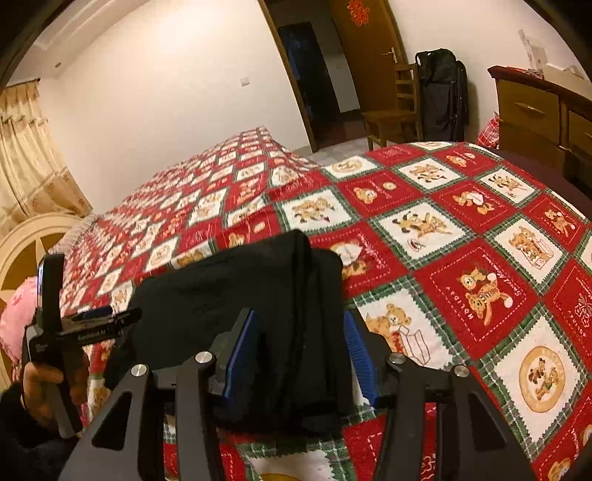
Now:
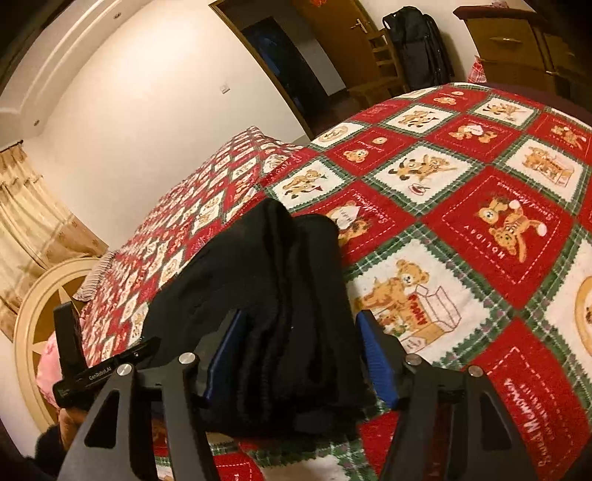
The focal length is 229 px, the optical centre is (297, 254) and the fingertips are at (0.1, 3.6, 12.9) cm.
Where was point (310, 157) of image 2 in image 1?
[322, 184]
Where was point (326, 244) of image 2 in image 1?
[334, 279]
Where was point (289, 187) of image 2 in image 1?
[299, 209]
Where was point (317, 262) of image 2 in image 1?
[325, 293]
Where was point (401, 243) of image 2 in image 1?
[392, 290]
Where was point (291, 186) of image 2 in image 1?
[301, 209]
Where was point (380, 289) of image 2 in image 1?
[370, 323]
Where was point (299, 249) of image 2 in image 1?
[312, 279]
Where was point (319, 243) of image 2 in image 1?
[329, 276]
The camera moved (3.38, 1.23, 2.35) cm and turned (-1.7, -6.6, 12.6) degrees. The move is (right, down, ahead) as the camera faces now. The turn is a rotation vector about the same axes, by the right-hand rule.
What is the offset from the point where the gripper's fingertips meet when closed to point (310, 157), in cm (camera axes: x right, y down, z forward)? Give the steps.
Same point in image 1: (322, 184)
Lens distortion: small
Corrected for the turn = (322, 184) rotated by (1.7, 6.6, -12.6) degrees = (332, 169)
Parallax in x = 332 - 310 = 22 px
Pixels from centre = 332 - 297 = 35 px
Depth = (focal length · move right - pixels from centre · move ahead) / parallax = (229 · 3.38 - 35 · 2.35) / 22 = (774.02 - 82.25) / 22 = 691.77 / 22 = 31.4 cm
Right of the camera ≈ 1.9 cm
Down from the camera ≈ -14.2 cm
Offset = (right, down, depth) - fingertips = (1.9, -14.2, 31.4) - (0.1, 3.6, 12.9) = (1.8, -17.8, 18.5) cm
Is that point where the fingertips would close? no
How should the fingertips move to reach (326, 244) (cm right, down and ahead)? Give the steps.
Same point in image 1: (334, 279)
Lens distortion: small
Corrected for the turn = (334, 279) rotated by (1.7, 6.6, -12.6) degrees = (365, 261)
Parallax in x = 365 - 326 = 39 px
Pixels from centre = 365 - 297 = 68 px
Depth = (focal length · move right - pixels from centre · move ahead) / parallax = (229 · 3.38 - 68 · 2.35) / 39 = (774.02 - 159.8) / 39 = 614.22 / 39 = 15.7 cm
Right of the camera = (x - centre x) · depth / focal length = (326 - 297) · 15.7 / 229 = 2.0 cm
Down from the camera = (y - centre y) · depth / focal length = (244 - 254) · 15.7 / 229 = -0.7 cm
Offset = (right, down, depth) - fingertips = (2.0, -0.7, 15.7) - (0.1, 3.6, 12.9) = (1.9, -4.3, 2.8) cm
Is that point where the fingertips would close? no
